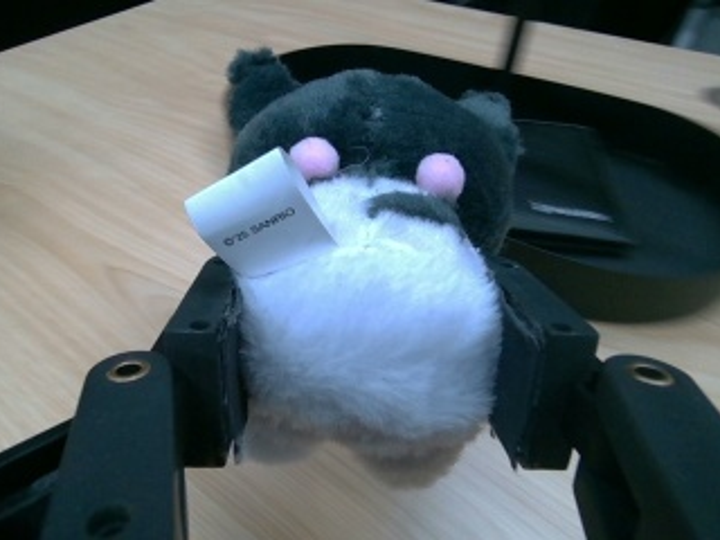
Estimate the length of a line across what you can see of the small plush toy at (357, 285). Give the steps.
Real size ~ 7.3 cm
Opposite edges: (342, 445), (378, 73)
Size in the image = sqrt((378 - 342)**2 + (445 - 73)**2) = 374 px
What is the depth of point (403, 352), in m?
0.075
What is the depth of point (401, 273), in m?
0.076
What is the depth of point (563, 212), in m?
0.232
